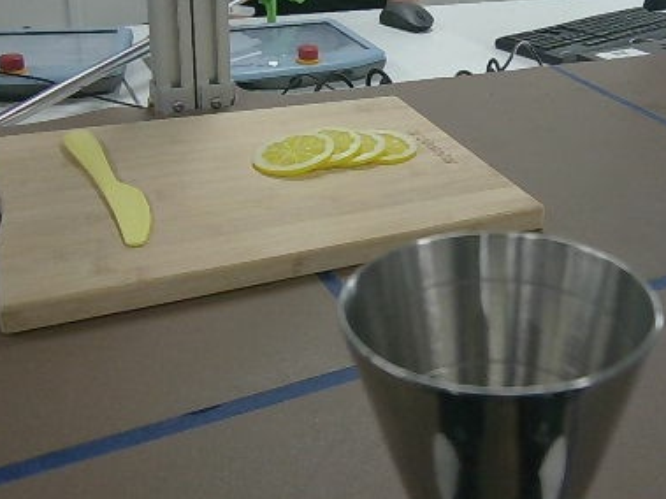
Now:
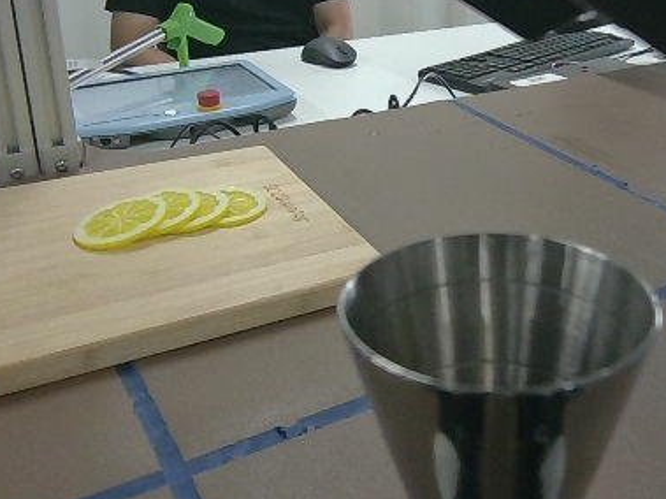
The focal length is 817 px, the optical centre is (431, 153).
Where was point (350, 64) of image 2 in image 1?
[427, 29]
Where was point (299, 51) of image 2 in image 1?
[378, 14]
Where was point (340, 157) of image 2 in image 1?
[462, 111]
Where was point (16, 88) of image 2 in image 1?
[185, 28]
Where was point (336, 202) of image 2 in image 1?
[470, 151]
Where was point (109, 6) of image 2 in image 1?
out of view
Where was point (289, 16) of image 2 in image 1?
out of view
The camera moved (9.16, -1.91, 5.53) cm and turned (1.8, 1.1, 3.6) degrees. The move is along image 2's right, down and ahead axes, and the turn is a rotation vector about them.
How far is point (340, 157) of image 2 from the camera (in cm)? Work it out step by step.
Same point in image 1: (462, 111)
Lens distortion: small
With the camera's turn undone = (462, 111) rotated by (-1.8, -1.1, -3.6) degrees = (444, 135)
Shift in x = 444 - 340 = 104 px
Pixels from centre = 444 - 431 = 13 px
Depth = (focal length * move right - pixels from centre * move ahead) / shift = (817 * 9.16 - 13 * 5.53) / 104 = (7483.72 - 71.89) / 104 = 7411.83 / 104 = 71.3 cm
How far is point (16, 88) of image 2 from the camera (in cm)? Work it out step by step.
Same point in image 1: (185, 28)
Lens distortion: small
With the camera's turn undone = (185, 28) rotated by (-1.8, -1.1, -3.6) degrees = (162, 70)
Shift in x = 162 - 16 = 146 px
Pixels from centre = 162 - 431 = -269 px
Depth = (focal length * move right - pixels from centre * move ahead) / shift = (817 * 9.16 - (-269) * 5.53) / 146 = (7483.72 - (-1487.57)) / 146 = 8971.29 / 146 = 61.4 cm
